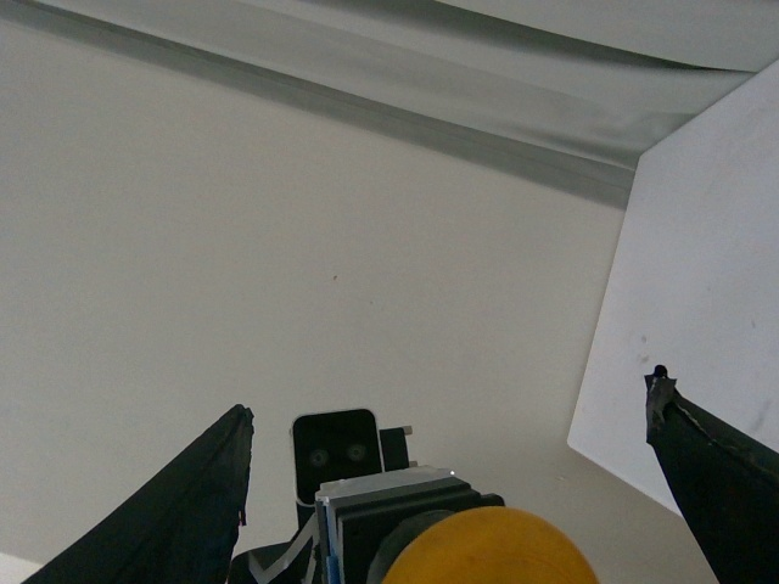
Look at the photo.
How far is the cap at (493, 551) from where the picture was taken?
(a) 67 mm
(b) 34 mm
(a) 67 mm
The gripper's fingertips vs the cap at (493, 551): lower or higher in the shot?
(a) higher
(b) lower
(a) higher
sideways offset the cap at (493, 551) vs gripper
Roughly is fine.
right: 7 mm
